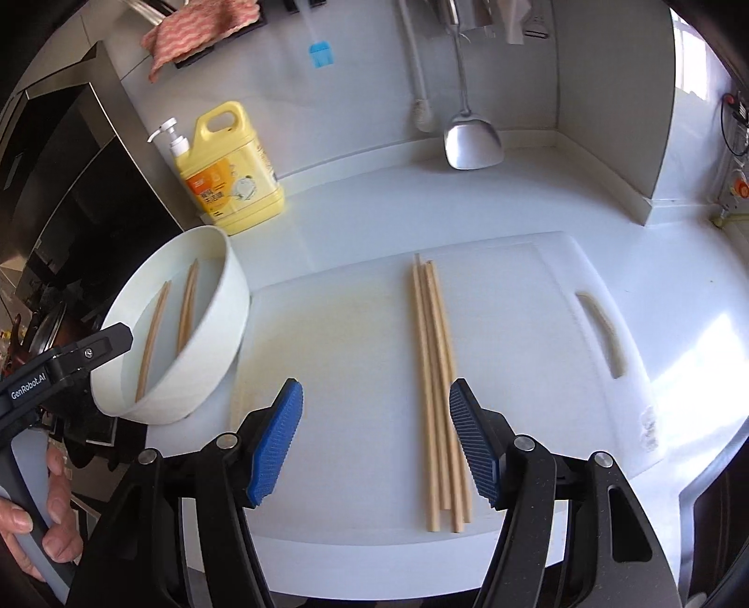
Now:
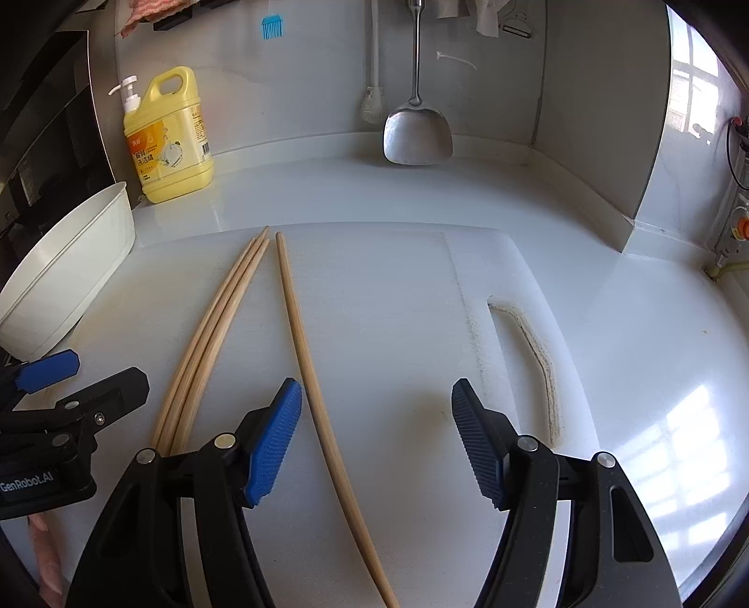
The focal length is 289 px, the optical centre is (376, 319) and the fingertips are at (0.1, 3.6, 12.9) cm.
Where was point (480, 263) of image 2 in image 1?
[563, 264]
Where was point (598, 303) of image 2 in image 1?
[634, 276]
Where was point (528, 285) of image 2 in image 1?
[592, 275]
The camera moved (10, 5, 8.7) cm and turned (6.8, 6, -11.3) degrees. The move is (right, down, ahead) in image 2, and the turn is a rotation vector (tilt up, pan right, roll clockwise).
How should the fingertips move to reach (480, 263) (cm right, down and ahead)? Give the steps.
Same point in image 1: (563, 264)
Lens distortion: noticeable, but triangulation still works here
Corrected for the turn = (563, 264) rotated by (-6.8, -6, 11.3) degrees = (525, 333)
Disparity in y = 333 − 263 = 70 px
Pixels from centre = 333 − 319 = 14 px
Depth = (focal length × move down − pixels from centre × move ahead) / disparity = (289 × 5 − 14 × 8.7) / 70 = (1445 − 121.8) / 70 = 1323.2 / 70 = 18.9 cm
Right of the camera ≈ 7.3 cm
Down from the camera ≈ -3.9 cm
Offset = (right, down, depth) − fingertips = (7.3, -3.9, 18.9) − (0.1, 3.6, 12.9) = (7.2, -7.5, 6.0) cm
Is that point where the fingertips would close? no
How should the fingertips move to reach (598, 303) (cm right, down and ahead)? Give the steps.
Same point in image 1: (634, 276)
Lens distortion: too large to triangulate
Estimated depth ≈ 17.9 cm
Right of the camera ≈ 17.6 cm
Down from the camera ≈ -1.3 cm
Offset = (right, down, depth) − fingertips = (17.6, -1.3, 17.9) − (0.1, 3.6, 12.9) = (17.5, -4.9, 5.0) cm
Is that point where the fingertips would close? no
